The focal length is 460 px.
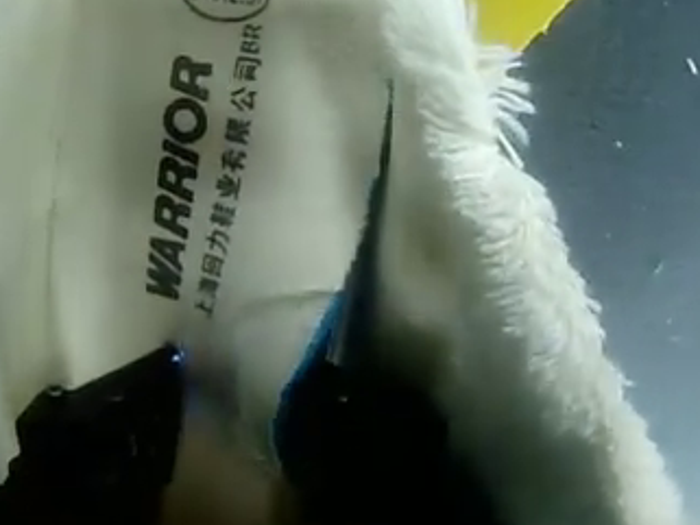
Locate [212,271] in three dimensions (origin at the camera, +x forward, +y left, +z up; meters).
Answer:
(0.093, 0.028, -0.002)

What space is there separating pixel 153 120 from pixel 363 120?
0.043 metres

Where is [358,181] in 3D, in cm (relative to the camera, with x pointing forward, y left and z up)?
(8.6, -0.2, 1.5)

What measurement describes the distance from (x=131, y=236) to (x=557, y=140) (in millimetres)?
95

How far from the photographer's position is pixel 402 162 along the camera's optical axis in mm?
77

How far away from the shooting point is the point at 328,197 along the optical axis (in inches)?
3.45

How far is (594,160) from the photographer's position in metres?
0.092

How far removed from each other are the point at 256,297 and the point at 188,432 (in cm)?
3.9

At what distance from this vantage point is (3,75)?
5.8 centimetres

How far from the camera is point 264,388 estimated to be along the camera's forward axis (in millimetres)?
98

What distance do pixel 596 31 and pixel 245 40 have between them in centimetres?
7.7

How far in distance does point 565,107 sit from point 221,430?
10.5 cm

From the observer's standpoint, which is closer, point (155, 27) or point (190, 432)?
point (155, 27)

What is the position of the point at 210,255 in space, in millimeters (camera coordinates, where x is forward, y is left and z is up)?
(93, 29, 1)

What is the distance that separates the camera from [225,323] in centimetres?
9.6

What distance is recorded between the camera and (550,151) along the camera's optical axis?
0.304 feet

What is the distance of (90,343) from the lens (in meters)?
0.099

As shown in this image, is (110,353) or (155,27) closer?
(155,27)

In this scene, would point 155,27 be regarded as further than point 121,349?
No

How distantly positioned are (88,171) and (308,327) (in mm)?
59

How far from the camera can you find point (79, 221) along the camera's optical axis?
0.297 ft
